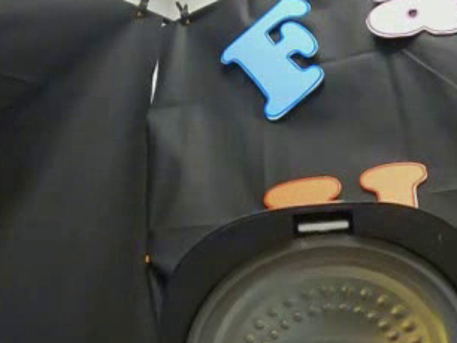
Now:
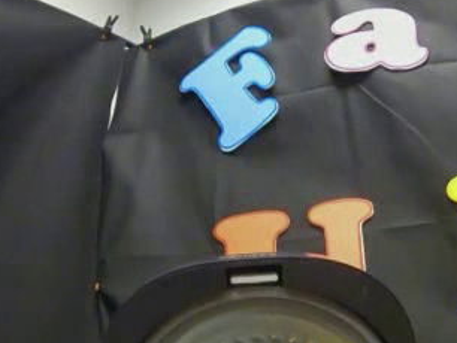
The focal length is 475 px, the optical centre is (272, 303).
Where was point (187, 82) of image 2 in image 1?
[228, 54]
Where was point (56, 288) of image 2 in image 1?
[106, 263]
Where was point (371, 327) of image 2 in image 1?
[446, 278]
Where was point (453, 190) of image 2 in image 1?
out of view
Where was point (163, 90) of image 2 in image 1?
[204, 62]
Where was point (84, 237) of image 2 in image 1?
[133, 212]
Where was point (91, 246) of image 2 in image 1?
[141, 221]
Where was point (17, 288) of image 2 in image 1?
[66, 264]
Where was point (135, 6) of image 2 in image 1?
out of view
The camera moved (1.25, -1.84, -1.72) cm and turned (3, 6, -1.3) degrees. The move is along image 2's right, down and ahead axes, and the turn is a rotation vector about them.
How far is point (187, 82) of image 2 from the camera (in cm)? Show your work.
In image 1: (228, 54)
Lens distortion: too large to triangulate
Depth: about 101.8 cm
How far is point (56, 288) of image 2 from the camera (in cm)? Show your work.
In image 1: (106, 263)
Lens distortion: too large to triangulate
Depth: about 89.5 cm
